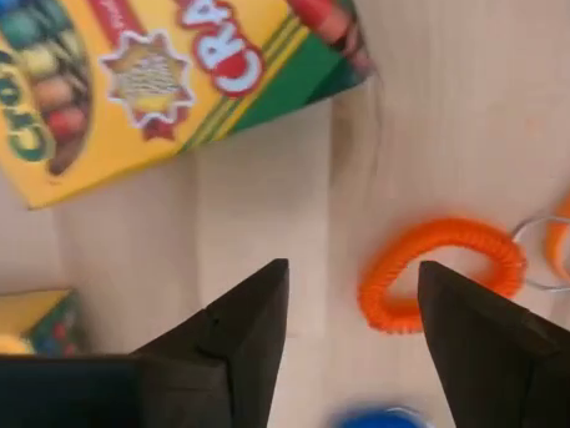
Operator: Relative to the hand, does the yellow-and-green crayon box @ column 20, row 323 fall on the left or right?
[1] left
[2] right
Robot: 1
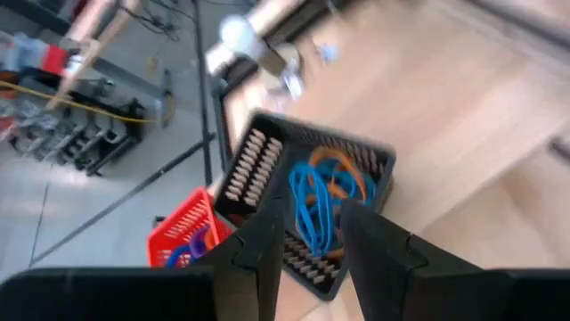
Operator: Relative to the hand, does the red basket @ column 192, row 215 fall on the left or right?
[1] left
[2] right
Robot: 1
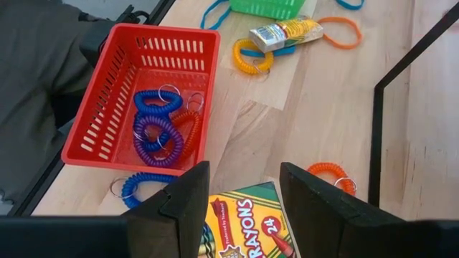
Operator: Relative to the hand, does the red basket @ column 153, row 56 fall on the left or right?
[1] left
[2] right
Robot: 1
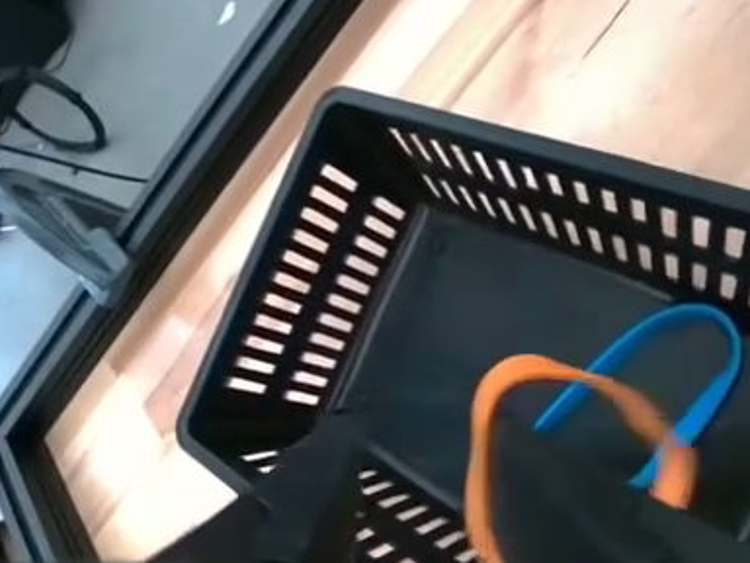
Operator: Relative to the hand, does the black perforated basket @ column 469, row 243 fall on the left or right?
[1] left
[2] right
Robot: 2
